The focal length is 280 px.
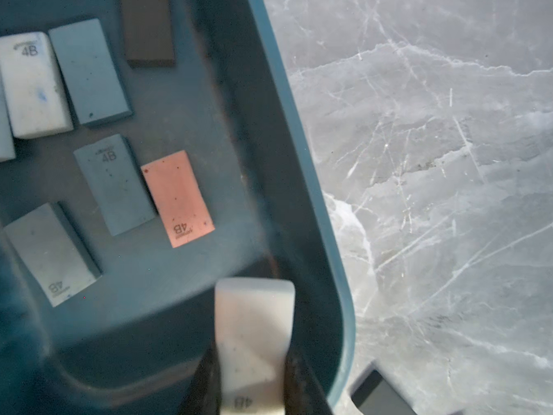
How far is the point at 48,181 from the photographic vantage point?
136mm

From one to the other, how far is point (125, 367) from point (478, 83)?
285 millimetres

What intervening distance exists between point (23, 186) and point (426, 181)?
0.24 metres

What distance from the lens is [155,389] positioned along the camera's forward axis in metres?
0.15

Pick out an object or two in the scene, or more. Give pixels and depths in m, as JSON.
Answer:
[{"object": "white eraser", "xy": [252, 335], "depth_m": 0.085}, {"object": "storage box", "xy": [295, 151], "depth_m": 0.103}]

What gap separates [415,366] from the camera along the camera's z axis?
8.05 inches

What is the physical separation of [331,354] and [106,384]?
0.13 m

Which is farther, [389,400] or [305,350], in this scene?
[389,400]

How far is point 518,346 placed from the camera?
0.23 meters

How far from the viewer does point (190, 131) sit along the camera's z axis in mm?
152

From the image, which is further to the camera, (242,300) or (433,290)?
(433,290)

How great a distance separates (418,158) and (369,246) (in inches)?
2.56

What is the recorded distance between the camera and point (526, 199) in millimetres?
219

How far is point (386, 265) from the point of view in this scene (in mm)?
194

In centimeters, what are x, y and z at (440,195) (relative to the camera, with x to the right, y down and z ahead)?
(11.3, -0.8, 20.1)

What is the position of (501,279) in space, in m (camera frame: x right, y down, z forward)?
(0.164, 0.049, 0.218)

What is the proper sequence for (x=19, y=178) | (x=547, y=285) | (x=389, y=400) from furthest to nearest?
(x=547, y=285), (x=389, y=400), (x=19, y=178)

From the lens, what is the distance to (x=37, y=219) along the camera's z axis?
12.8 cm
